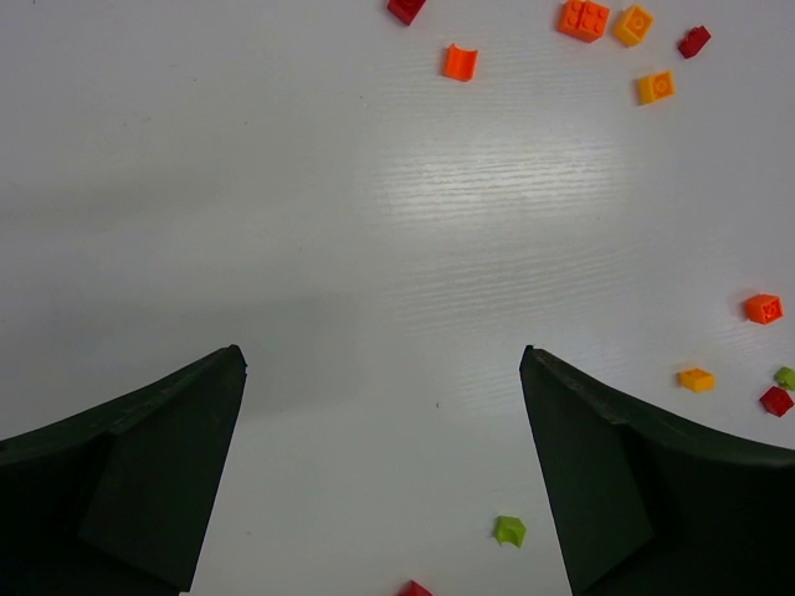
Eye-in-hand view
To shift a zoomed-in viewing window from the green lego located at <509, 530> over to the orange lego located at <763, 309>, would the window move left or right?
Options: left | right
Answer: right
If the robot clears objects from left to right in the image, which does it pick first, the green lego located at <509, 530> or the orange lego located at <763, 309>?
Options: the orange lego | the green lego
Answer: the green lego
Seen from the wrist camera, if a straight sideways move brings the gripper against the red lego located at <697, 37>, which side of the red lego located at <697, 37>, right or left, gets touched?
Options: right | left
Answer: left
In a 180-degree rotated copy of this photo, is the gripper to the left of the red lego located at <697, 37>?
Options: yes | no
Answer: no
